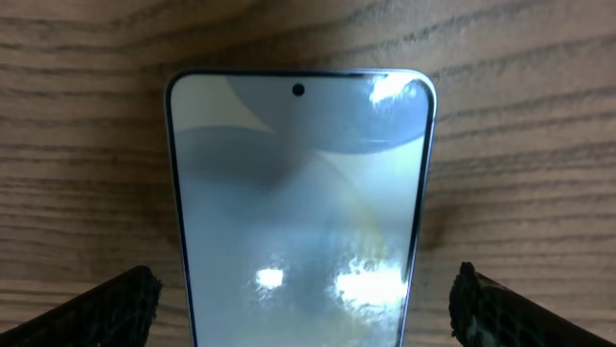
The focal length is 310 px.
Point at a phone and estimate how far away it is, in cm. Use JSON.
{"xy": [300, 145], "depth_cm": 9.4}
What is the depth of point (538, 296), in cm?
11.7
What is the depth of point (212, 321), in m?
0.115
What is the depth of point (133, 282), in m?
0.084
